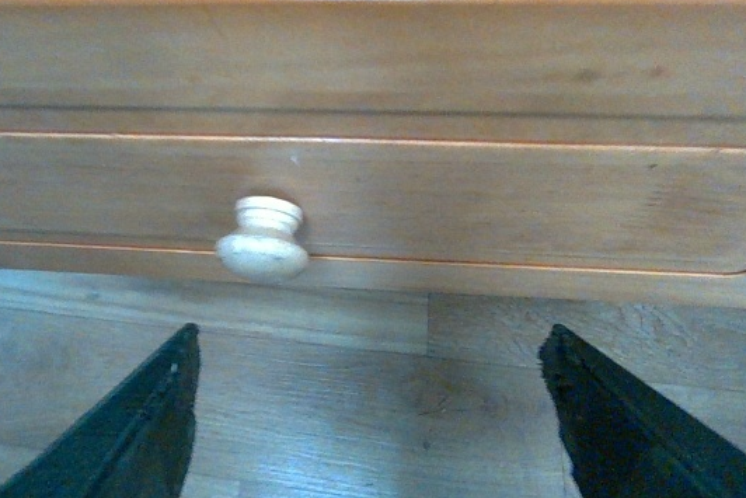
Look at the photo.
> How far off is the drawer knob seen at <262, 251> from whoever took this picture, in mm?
144 millimetres
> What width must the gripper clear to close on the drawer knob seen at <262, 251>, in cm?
2.0 centimetres
